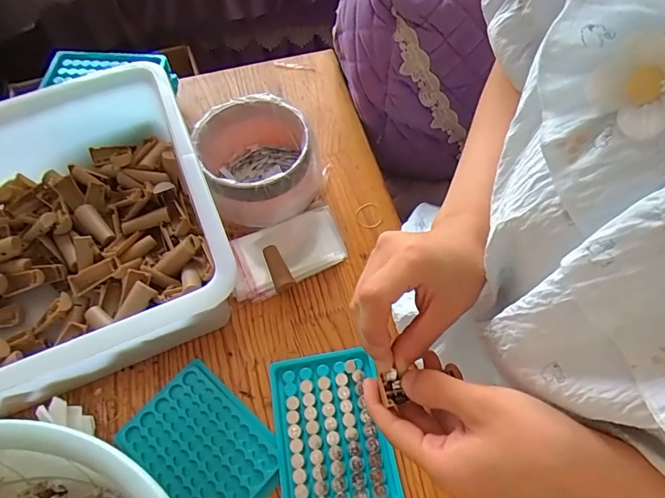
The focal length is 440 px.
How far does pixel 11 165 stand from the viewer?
45.6cm

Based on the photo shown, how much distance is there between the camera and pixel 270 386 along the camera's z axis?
40.3cm

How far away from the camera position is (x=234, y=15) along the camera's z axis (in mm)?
998

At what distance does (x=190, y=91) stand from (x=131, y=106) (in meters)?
0.141

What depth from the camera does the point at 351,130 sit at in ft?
1.780

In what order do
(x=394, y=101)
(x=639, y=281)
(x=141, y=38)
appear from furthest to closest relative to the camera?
(x=141, y=38)
(x=394, y=101)
(x=639, y=281)

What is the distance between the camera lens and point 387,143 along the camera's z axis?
0.584 meters

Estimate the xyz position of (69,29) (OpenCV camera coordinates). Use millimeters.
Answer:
(-609, -510, 1021)

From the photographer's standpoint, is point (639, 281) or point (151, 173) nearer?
point (639, 281)

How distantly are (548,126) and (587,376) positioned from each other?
0.122 metres

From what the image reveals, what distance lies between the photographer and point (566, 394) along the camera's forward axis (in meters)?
0.221

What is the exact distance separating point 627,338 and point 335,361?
9.98 inches

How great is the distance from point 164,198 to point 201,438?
235mm

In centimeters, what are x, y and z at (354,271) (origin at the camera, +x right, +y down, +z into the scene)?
(2.3, 2.3, 45.0)

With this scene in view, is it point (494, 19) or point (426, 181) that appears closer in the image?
point (494, 19)

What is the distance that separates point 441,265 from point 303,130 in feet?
0.794

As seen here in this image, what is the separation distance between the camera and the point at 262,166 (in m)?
0.491

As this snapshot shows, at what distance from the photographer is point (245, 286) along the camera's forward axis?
0.445 meters

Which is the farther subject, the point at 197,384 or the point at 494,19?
the point at 197,384

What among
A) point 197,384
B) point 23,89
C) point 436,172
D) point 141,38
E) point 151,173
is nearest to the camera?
point 197,384

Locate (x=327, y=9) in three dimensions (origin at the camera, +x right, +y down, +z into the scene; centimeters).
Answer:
(-1.2, -60.6, 111.2)

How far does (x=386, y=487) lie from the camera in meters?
0.354

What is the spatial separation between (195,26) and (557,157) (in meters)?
1.019
